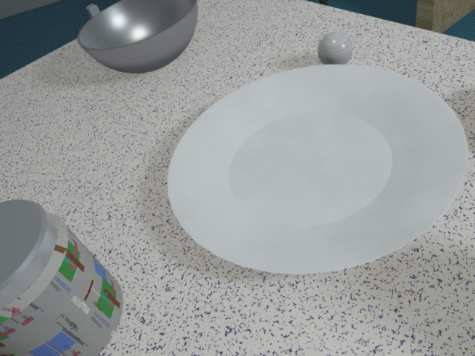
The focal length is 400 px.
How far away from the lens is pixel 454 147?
12.48 inches

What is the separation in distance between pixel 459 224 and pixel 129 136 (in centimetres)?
35.4

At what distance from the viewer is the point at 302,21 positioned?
567 mm

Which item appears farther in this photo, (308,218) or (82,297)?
(308,218)

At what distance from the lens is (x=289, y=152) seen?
386 millimetres

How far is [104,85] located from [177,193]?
0.995 feet

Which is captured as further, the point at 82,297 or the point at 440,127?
the point at 440,127

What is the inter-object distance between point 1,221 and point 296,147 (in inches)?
9.90

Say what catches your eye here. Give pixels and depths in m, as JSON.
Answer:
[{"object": "plate", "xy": [318, 169], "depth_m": 0.361}]

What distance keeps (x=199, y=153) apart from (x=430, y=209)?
214 mm

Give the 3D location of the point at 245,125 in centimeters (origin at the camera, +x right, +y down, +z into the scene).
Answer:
(0.8, -5.5, 42.4)

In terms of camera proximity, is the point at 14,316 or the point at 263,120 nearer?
the point at 14,316

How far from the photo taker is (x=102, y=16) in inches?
23.95

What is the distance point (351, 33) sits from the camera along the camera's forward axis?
1.687 ft

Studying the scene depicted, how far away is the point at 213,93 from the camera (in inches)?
19.61

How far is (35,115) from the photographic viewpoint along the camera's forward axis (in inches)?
22.63

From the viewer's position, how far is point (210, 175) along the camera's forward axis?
383 millimetres

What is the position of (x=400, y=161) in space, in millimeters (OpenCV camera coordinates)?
(138, -14, 341)
